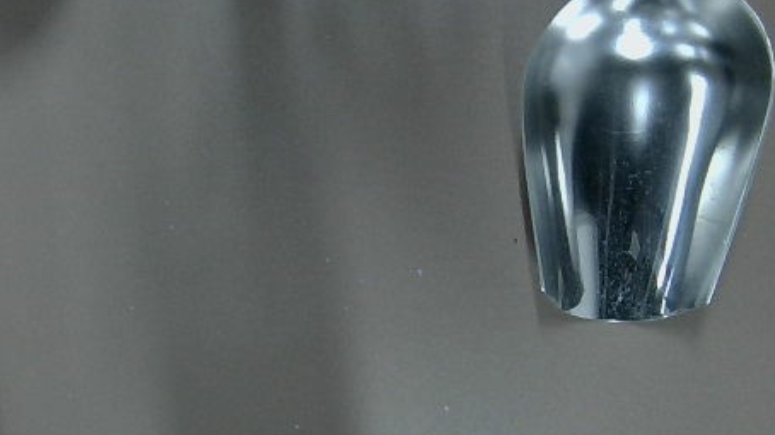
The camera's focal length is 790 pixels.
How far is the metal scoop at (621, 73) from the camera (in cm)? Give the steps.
Physical size ≈ 9.3 cm
Opposite edges: (528, 66), (772, 85)
Size in pixels = √((772 − 528)² + (85 − 66)²) = 245 px
Distance from the camera = focal length × physical size ÷ size in pixels = 790 × 9.3 ÷ 245 = 30.0 cm
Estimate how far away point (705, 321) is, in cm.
34.5
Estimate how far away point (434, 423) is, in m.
0.361
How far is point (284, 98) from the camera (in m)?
0.375
